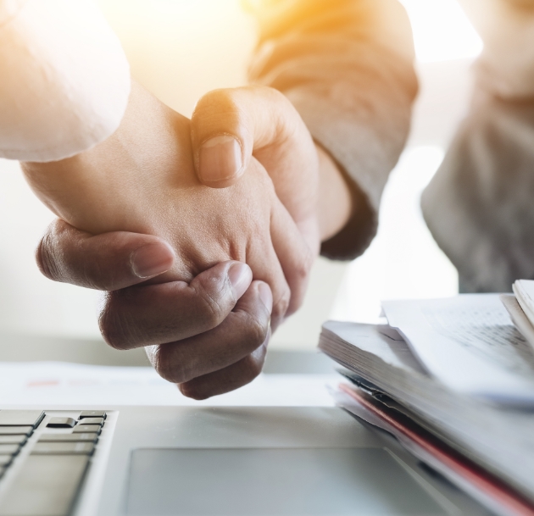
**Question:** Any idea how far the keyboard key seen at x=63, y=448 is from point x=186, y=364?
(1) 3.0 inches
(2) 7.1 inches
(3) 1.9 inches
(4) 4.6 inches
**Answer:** (1)

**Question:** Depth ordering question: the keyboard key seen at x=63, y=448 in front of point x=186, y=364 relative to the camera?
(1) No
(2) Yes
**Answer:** (2)

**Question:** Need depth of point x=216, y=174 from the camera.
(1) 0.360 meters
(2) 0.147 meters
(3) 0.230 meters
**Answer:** (3)

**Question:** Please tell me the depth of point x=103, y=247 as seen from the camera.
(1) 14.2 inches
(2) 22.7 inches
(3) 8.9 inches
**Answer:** (3)

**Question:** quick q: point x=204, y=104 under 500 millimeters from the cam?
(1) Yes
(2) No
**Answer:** (1)

